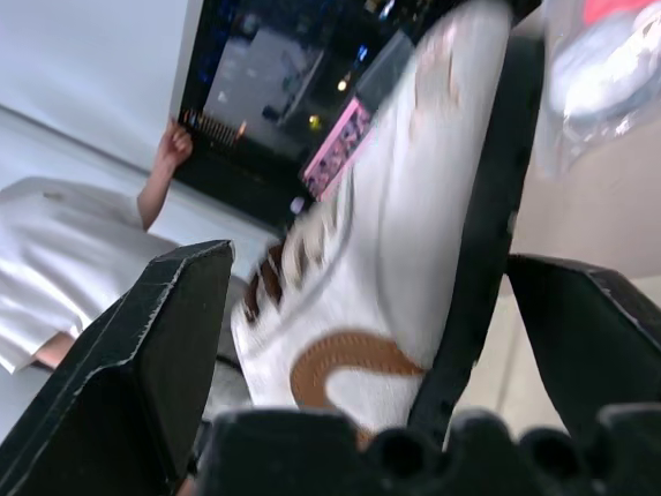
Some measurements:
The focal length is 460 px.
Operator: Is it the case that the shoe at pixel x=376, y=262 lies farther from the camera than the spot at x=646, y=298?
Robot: Yes
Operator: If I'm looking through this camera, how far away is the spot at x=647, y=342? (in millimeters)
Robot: 62 mm
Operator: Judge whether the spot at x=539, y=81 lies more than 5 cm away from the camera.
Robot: Yes
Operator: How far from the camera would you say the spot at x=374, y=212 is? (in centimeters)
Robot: 10 cm
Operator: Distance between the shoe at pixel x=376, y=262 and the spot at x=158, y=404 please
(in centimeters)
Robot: 5 cm
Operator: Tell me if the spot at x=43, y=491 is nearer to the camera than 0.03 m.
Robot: No
